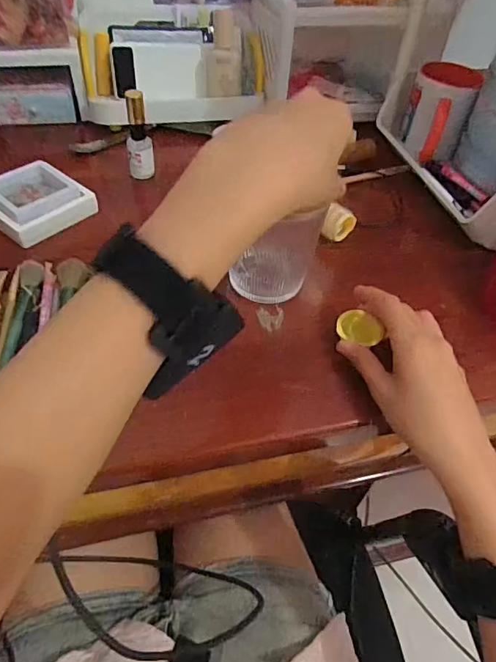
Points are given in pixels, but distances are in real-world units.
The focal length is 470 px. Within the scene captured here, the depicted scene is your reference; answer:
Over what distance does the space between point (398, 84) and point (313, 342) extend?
0.398m

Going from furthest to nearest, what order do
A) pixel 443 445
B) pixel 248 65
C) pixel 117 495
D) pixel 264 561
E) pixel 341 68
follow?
pixel 341 68 > pixel 248 65 > pixel 264 561 > pixel 117 495 > pixel 443 445

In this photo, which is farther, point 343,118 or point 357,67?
point 357,67

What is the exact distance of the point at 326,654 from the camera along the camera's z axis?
42.0 cm

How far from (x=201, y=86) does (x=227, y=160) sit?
487mm

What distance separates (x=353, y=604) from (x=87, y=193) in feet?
1.880

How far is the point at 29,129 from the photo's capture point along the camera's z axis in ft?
1.992

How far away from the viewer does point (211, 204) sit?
0.685 ft

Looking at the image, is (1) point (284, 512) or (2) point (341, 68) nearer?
(1) point (284, 512)

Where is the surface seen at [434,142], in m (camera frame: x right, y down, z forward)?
(0.222, -0.225, 0.556)

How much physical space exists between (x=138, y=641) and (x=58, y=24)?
2.149 ft

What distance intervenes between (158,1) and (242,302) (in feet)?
1.511

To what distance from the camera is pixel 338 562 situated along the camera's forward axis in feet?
1.983

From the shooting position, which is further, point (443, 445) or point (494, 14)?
point (494, 14)

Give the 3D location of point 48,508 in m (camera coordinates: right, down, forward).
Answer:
(-0.080, 0.071, 0.188)

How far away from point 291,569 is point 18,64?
2.165 feet

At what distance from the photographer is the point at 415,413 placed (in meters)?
0.320

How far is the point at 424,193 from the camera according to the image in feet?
1.762

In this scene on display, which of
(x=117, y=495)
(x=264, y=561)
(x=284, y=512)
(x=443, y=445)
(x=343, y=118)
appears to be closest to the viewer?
(x=343, y=118)

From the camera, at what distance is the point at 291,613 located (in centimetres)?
45.4

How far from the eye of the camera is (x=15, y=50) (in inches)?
21.68

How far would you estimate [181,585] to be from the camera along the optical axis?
1.707ft

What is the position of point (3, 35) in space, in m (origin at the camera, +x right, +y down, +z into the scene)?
(-0.282, -0.341, 0.539)
